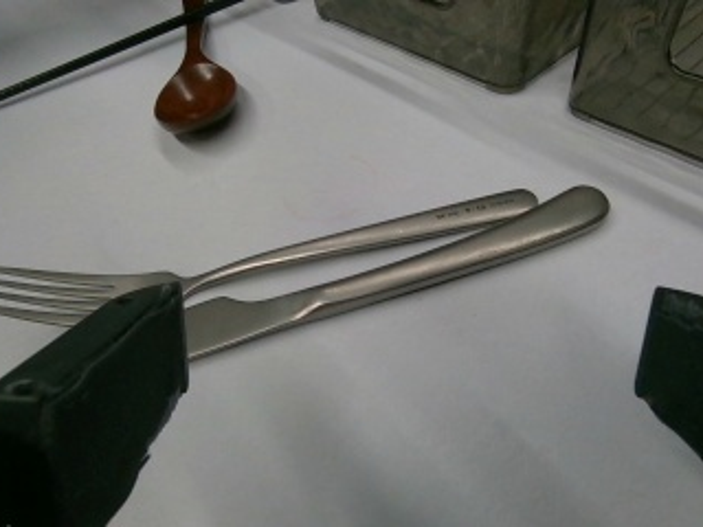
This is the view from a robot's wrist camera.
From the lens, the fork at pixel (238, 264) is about 17.5 cm away.
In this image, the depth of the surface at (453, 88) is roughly 22.4 cm.
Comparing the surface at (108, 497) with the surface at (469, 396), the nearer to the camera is the surface at (108, 497).
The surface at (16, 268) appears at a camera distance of 19.6 cm.
